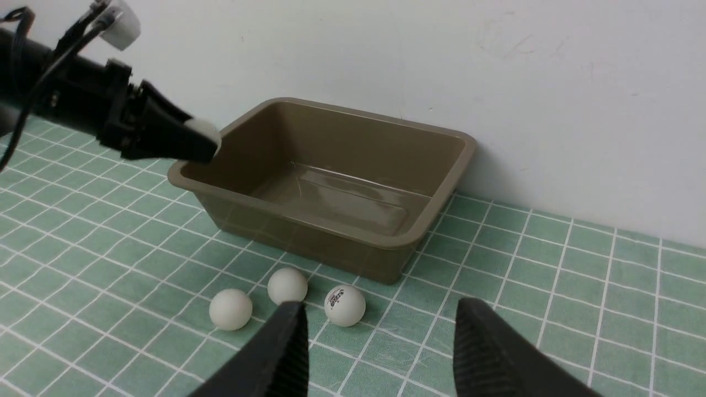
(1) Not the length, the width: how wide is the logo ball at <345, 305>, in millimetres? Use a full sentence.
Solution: The span of the logo ball at <345, 305> from edge to edge is 41 mm.
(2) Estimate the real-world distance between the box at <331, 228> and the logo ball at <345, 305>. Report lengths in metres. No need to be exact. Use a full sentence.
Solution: The box at <331, 228> and the logo ball at <345, 305> are 0.07 m apart.
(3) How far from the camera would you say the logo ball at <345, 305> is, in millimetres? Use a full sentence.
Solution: The range from the camera to the logo ball at <345, 305> is 478 mm.
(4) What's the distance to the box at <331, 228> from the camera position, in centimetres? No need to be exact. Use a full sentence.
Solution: From the viewpoint of this photo, the box at <331, 228> is 48 cm away.
